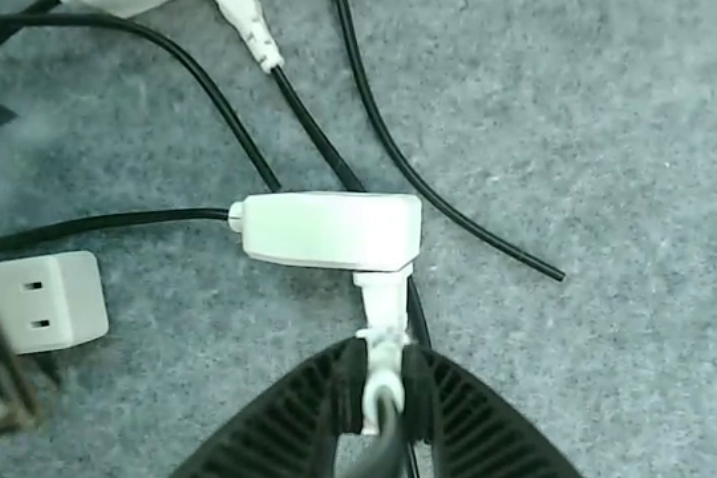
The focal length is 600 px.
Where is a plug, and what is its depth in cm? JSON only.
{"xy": [45, 299], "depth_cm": 18.1}
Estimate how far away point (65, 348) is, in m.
0.184
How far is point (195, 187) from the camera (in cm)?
19.8
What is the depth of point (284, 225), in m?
0.169
